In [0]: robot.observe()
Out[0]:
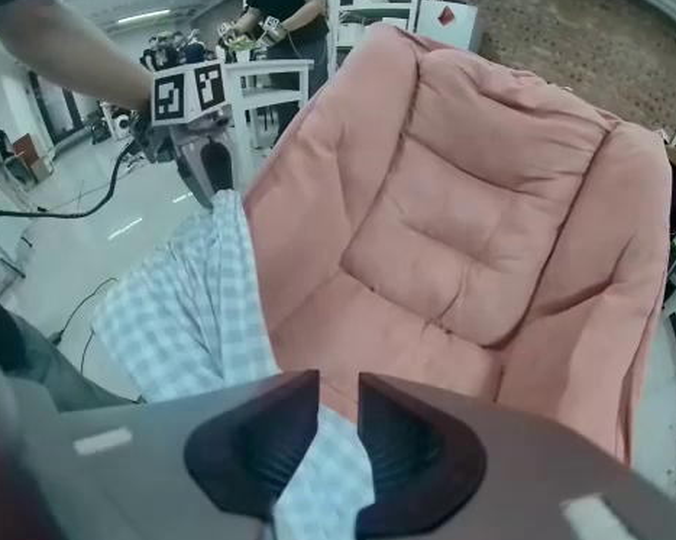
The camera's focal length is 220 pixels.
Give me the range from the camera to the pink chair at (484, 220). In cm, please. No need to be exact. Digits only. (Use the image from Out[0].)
34
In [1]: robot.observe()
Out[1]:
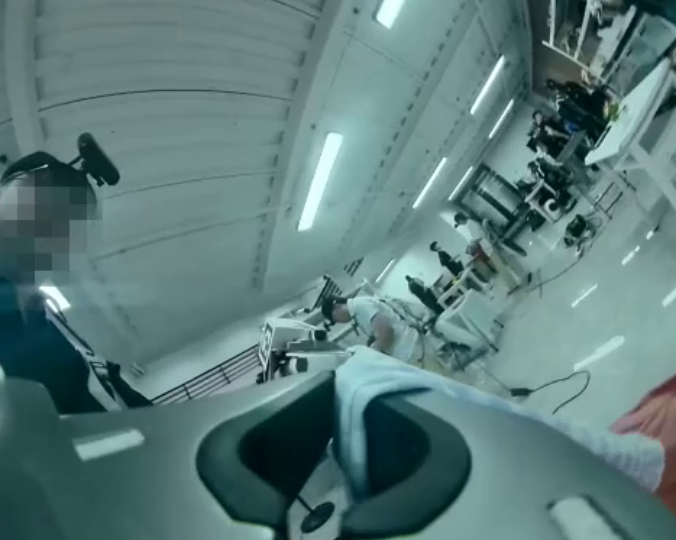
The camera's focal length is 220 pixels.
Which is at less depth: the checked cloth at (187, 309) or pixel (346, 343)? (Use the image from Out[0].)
checked cloth at (187, 309)
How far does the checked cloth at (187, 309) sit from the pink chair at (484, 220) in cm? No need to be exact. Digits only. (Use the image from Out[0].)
46
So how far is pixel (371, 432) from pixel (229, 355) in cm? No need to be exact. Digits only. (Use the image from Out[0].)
14
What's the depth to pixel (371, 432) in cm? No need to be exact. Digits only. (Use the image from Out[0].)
9
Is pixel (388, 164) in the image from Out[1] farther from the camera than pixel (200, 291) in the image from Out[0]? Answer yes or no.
yes
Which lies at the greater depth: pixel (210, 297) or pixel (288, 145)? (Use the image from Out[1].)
pixel (210, 297)
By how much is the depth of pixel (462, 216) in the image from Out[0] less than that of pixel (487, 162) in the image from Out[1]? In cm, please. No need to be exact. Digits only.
349
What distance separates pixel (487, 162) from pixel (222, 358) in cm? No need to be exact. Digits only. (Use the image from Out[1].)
649
